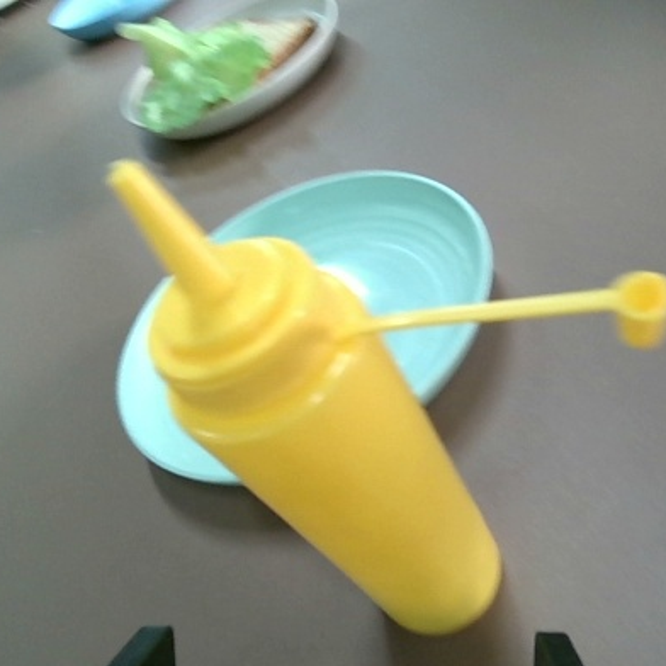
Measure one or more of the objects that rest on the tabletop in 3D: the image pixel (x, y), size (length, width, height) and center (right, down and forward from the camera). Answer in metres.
yellow squeeze bottle: [255, 352], [0.038, 0.031, 0.173], [0.008, 0.040, 0.165] m

